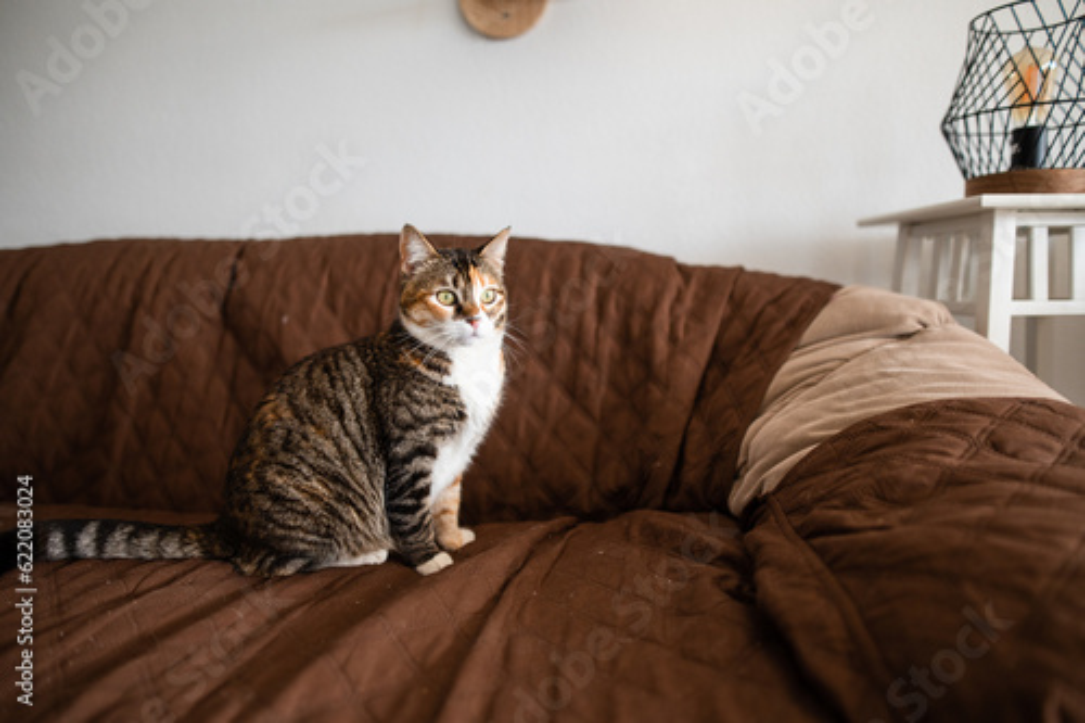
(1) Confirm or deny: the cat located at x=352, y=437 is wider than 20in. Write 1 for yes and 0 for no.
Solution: 0
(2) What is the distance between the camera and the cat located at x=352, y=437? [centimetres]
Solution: 76.1
